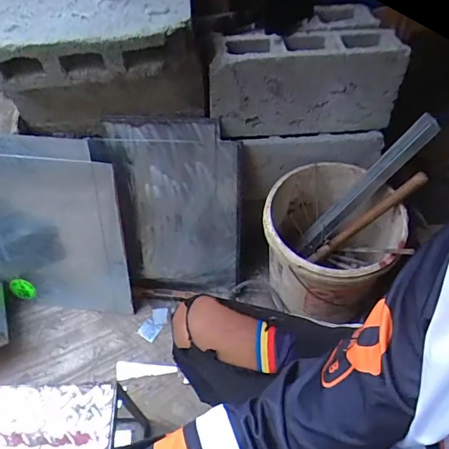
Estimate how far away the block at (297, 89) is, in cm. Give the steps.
Endpoints: (209, 80), (404, 75)
Real size ≈ 42.7 cm
Size in pixels = √((404 − 209)² + (80 − 75)²) = 195 px
Focal length ≈ 440 px
Depth = focal length × real size ÷ size in pixels = 440 × 42.7 ÷ 195 = 96.3 cm
